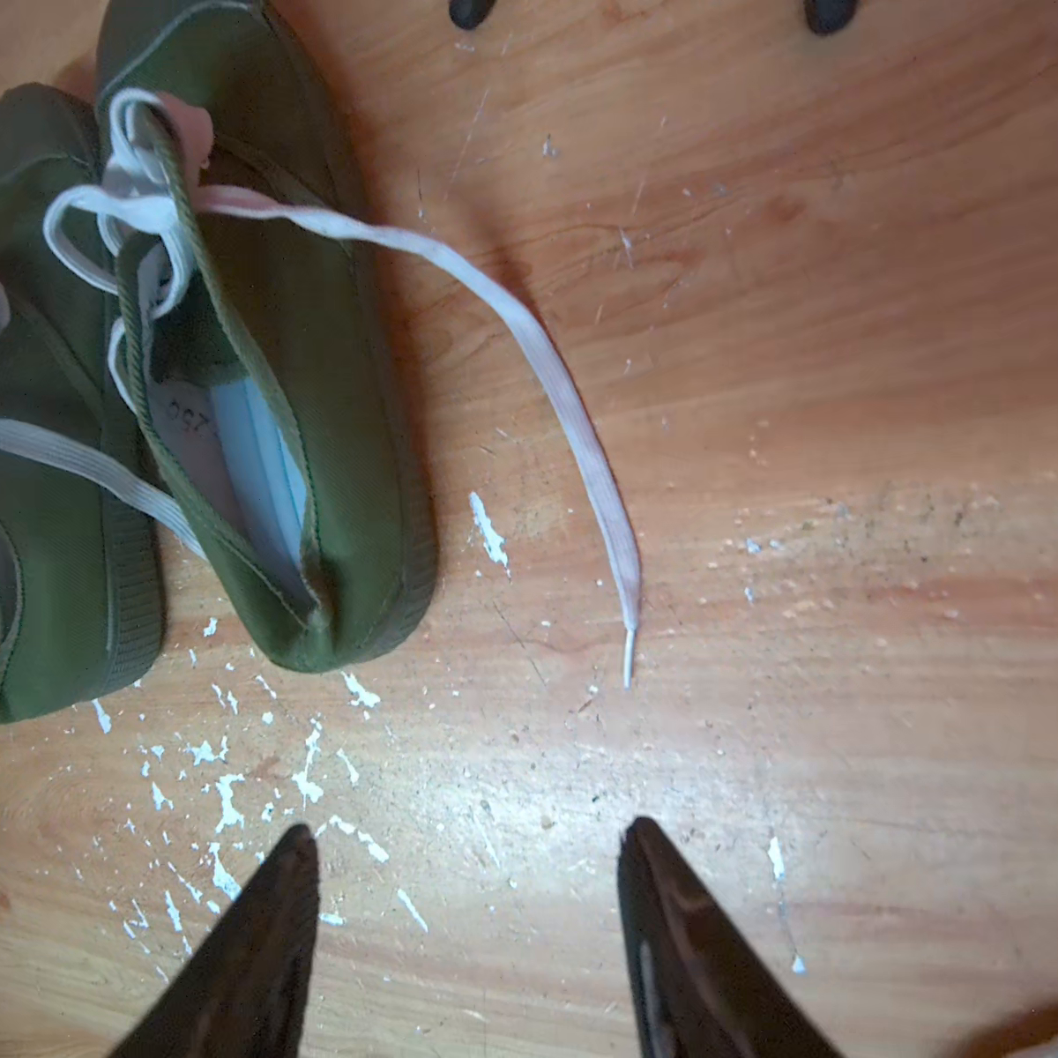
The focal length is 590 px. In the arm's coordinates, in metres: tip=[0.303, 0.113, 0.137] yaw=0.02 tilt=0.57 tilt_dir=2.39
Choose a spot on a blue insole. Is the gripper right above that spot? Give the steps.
Blue insole: pixel (260, 448)
Spot straight below the gripper: (626, 645)
Offset right in the image ≈ -0.137 m
Offset up in the image ≈ 0.064 m
Image right, in the arm's axes = (cos(yaw), sin(yaw)) = (cos(0.02), sin(0.02)) = (1.000, 0.020)
Image up, in the arm's axes = (-sin(yaw), cos(yaw)) = (-0.020, 1.000)
Move = offset right × image right + offset up × image up = -0.137 × (1.000, 0.020) + 0.064 × (-0.020, 1.000) = (-0.138, 0.061) m
New position = tip + move = (0.303, 0.113) + (-0.138, 0.061) = (0.165, 0.174) m
Distance to move = √((-0.138)² + 0.061²) = 0.151 m
Lined up (within 0.02 m)? 0.151 ≥ 0.02, so no
